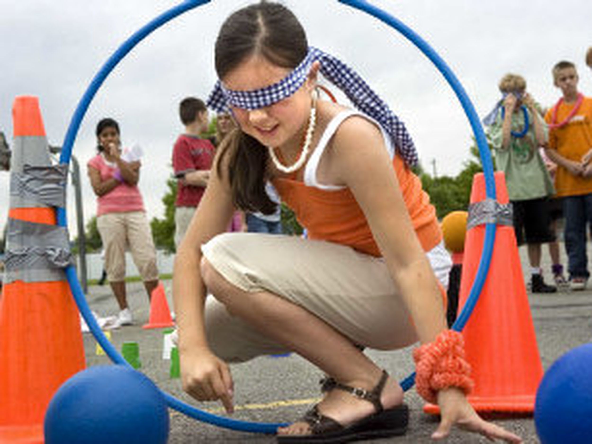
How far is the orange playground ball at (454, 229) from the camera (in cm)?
422.3
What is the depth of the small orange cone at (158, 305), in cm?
698.8
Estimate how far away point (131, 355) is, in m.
4.449
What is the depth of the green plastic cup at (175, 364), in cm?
407.8
